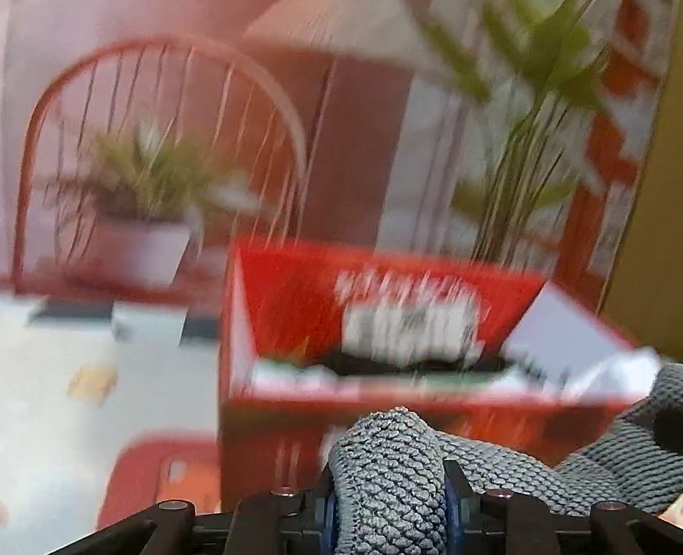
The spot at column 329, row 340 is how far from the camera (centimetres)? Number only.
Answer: 45.8
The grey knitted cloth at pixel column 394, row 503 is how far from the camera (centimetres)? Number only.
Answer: 11.6
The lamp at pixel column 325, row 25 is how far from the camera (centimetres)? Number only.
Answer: 60.0
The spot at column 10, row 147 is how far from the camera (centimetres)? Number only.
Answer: 59.6
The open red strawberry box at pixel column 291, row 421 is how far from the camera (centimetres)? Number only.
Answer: 22.3
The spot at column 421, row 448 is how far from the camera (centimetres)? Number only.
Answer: 13.0
